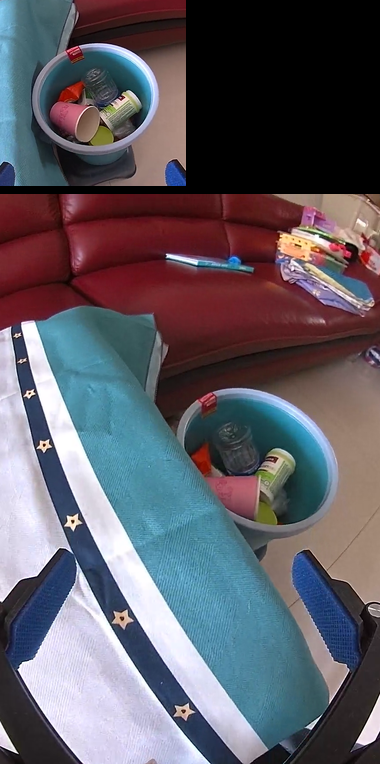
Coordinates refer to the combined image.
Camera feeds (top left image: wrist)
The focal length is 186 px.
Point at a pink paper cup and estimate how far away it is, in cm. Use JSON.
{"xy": [68, 117], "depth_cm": 33.9}
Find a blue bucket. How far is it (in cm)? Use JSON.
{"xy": [44, 74], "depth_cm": 35.3}
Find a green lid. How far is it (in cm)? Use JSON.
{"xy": [102, 135], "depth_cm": 38.2}
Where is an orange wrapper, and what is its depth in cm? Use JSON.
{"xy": [71, 92], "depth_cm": 43.0}
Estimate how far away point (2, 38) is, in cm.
34.0
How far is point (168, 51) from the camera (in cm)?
88.9
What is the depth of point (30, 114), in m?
0.295
